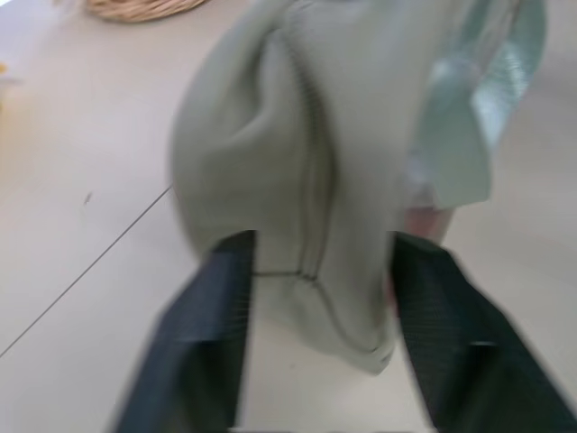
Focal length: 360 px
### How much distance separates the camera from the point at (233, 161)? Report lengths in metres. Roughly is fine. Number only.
0.10

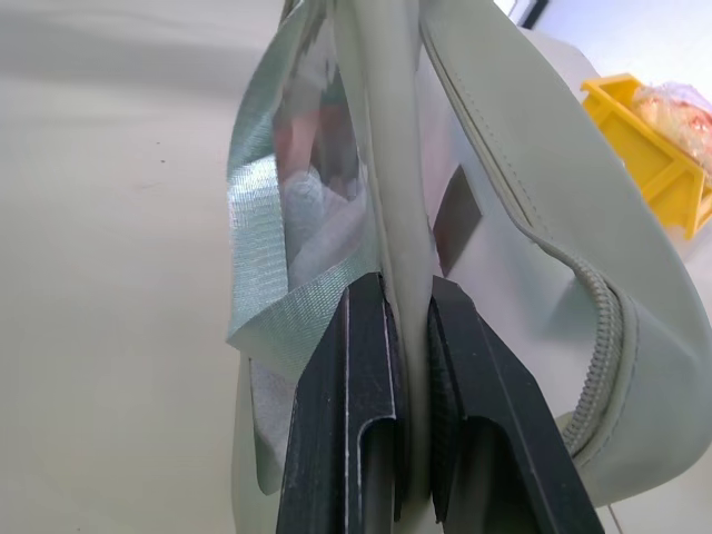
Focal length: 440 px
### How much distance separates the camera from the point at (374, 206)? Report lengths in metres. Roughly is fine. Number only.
0.08

